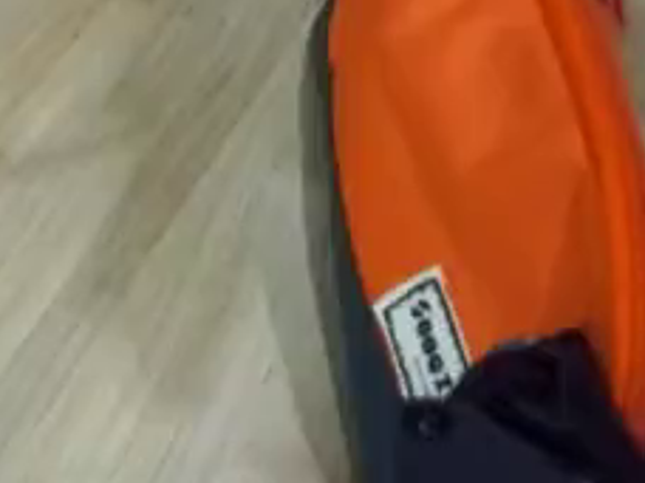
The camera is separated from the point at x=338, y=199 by 30.3 centimetres.
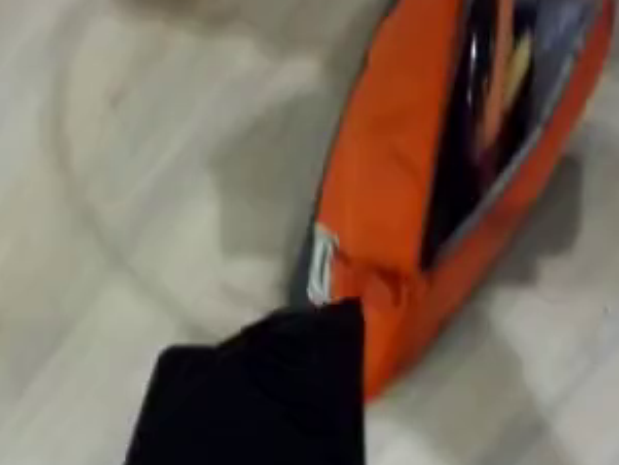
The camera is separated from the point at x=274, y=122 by 39.6 centimetres.
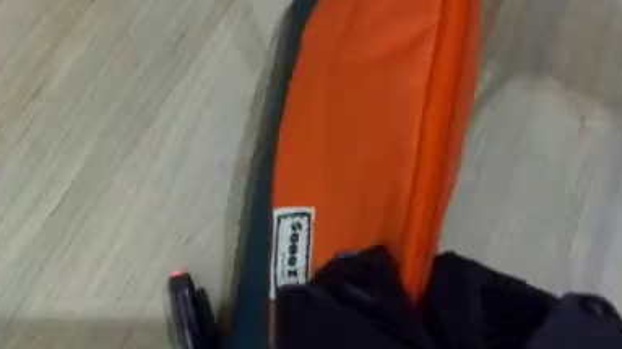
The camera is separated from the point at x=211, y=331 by 25.5 centimetres.
